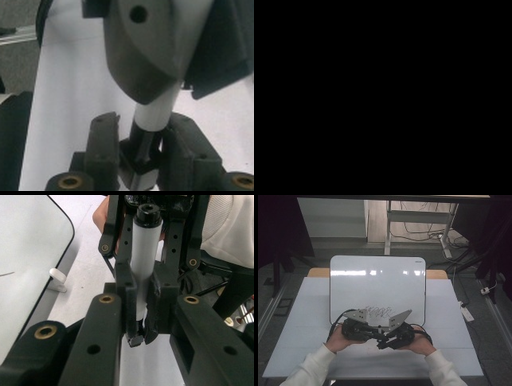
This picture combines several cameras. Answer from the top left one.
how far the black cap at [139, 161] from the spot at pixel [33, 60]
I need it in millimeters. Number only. 1179
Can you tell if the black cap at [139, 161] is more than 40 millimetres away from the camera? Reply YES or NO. YES
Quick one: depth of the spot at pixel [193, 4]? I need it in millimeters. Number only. 52
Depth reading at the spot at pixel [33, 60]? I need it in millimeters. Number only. 1196
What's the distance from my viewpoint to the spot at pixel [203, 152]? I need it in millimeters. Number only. 74
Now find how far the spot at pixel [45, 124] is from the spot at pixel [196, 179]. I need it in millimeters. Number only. 172
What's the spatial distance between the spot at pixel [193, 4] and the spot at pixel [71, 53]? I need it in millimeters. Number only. 221
